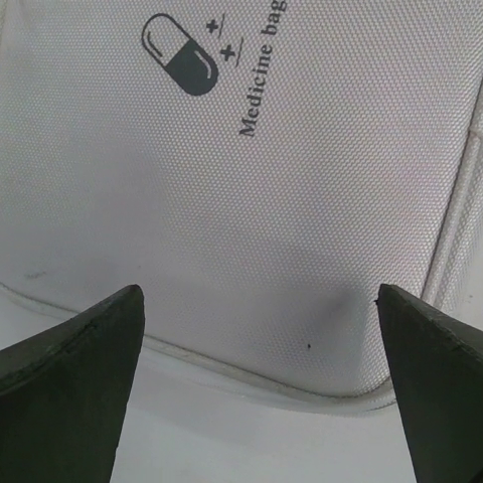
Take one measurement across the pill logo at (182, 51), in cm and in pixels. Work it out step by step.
True span ≈ 1.7 cm
Endpoints: (163, 70), (195, 40)
Span in pixels = sqrt((195 - 163)^2 + (70 - 40)^2) = 44 px
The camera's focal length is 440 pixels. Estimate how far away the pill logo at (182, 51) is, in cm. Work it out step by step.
Depth = focal length * true span / span in pixels = 440 * 1.7 / 44 = 17.0 cm
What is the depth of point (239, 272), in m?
0.176
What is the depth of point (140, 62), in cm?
17.8
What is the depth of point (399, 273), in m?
0.163
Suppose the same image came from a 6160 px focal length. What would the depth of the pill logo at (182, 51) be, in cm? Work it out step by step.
Depth = focal length * true span / span in pixels = 6160 * 1.7 / 44 = 238.0 cm
